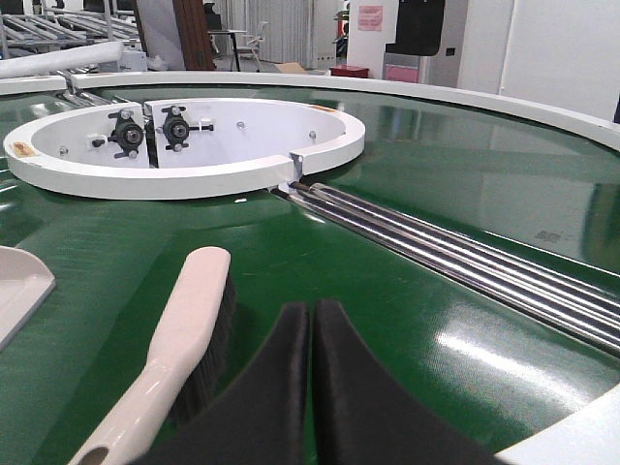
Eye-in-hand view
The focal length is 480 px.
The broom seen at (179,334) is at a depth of 0.299 m.
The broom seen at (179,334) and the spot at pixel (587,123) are 1.033 m apart.
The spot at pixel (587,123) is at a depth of 1.033 m.
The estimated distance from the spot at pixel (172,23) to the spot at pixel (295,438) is 2.226 m.
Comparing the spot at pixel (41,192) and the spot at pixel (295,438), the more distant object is the spot at pixel (41,192).
